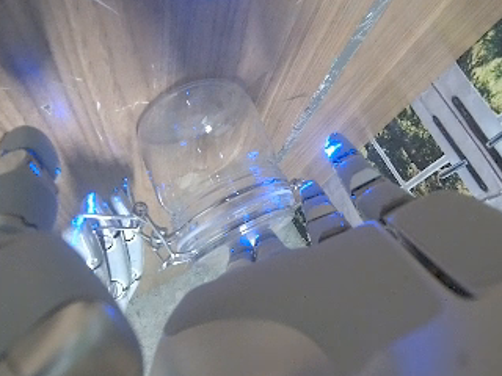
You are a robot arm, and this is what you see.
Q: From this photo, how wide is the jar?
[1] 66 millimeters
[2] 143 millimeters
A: 1
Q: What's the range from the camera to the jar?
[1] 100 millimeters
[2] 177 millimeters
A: 2
